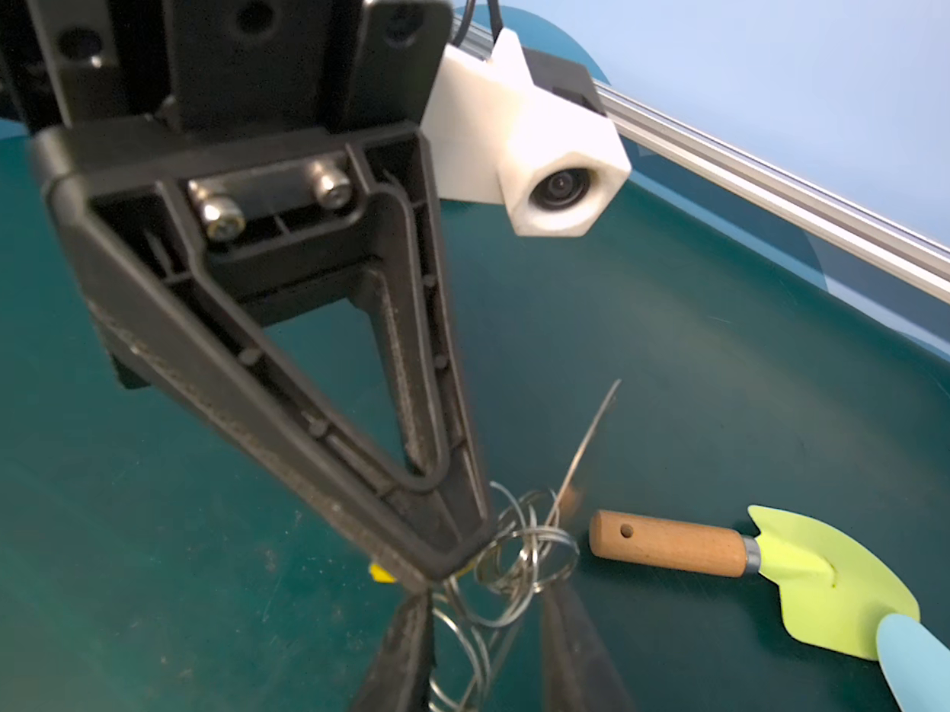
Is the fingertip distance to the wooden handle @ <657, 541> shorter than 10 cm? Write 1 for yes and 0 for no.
0
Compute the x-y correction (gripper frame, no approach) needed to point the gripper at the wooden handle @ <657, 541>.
9.5 cm right; 13.5 cm down
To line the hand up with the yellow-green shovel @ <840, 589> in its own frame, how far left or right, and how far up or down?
19.3 cm right; 16.0 cm down
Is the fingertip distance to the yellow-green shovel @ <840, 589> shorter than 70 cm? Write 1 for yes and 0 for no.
1
